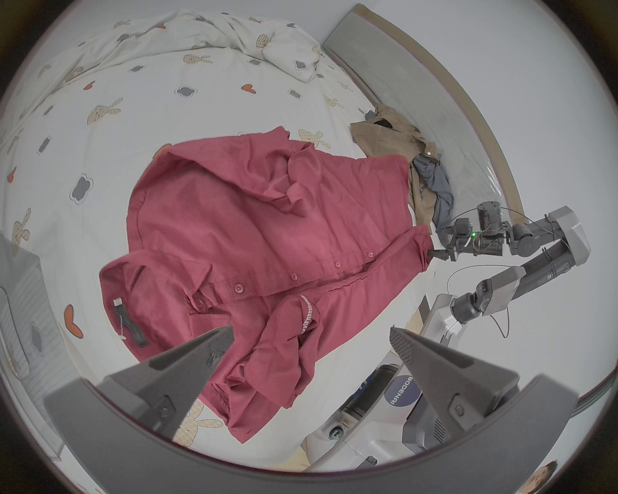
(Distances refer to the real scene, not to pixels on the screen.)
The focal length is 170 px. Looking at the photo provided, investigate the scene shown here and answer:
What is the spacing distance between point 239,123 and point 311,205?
222 millimetres

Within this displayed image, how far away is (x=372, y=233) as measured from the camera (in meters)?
0.36

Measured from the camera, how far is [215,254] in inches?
7.83

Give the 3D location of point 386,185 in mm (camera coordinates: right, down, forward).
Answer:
(213, -172, 418)

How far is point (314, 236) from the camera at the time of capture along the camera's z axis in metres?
0.28

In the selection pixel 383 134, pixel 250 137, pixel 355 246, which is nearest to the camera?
pixel 250 137

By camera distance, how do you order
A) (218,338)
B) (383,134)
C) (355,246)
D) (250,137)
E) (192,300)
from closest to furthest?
(218,338) < (192,300) < (250,137) < (355,246) < (383,134)

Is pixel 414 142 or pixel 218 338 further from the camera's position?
pixel 414 142

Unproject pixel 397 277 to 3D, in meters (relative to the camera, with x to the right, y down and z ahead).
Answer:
(0.209, 0.069, 0.358)

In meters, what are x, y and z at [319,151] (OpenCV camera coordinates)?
(0.022, -0.203, 0.320)

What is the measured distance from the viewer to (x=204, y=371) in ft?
0.20

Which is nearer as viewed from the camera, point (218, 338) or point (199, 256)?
point (218, 338)

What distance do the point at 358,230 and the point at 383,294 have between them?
142 mm

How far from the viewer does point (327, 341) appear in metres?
0.23

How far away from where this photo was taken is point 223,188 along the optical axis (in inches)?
8.46

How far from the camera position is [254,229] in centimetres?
23.0

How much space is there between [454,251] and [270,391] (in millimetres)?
489

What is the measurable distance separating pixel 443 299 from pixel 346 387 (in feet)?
1.36

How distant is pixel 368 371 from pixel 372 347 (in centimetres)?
5.5

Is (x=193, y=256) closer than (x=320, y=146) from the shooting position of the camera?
Yes

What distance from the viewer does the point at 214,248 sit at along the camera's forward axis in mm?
200

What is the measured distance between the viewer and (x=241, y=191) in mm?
227

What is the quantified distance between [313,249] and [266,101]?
14.28 inches
